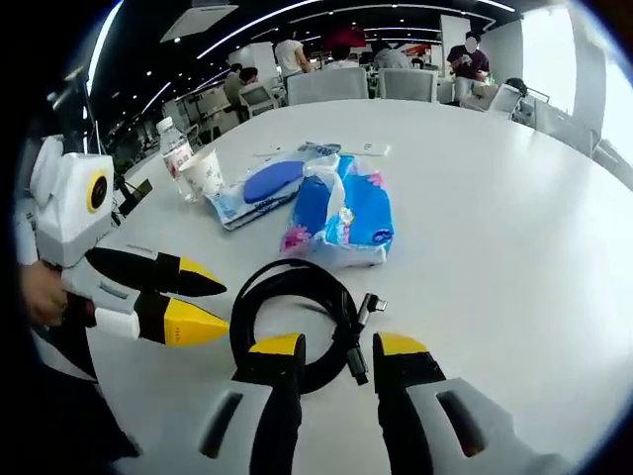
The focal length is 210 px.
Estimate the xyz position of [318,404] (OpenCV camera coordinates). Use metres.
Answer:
(-0.010, 0.116, 0.117)

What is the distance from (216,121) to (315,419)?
519.2 centimetres

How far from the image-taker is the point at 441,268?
0.176 metres

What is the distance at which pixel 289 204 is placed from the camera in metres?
0.276

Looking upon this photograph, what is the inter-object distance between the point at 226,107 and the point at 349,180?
3.911m

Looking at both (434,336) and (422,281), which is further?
(422,281)

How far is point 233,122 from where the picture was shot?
3.634m

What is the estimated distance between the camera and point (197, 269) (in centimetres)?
13.5

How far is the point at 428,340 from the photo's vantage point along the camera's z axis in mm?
136

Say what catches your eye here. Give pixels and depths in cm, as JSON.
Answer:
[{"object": "white table", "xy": [495, 228], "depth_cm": 19.5}]

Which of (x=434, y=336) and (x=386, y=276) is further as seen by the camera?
(x=386, y=276)

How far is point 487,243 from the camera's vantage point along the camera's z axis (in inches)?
7.22

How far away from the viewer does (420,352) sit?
0.276 ft

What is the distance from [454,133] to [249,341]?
1.864 feet

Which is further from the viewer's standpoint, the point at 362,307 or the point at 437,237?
the point at 437,237

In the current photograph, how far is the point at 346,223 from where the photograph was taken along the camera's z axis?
0.192 meters

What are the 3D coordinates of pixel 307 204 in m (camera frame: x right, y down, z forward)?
(-0.028, -0.041, 0.221)

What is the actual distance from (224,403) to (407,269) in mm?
173
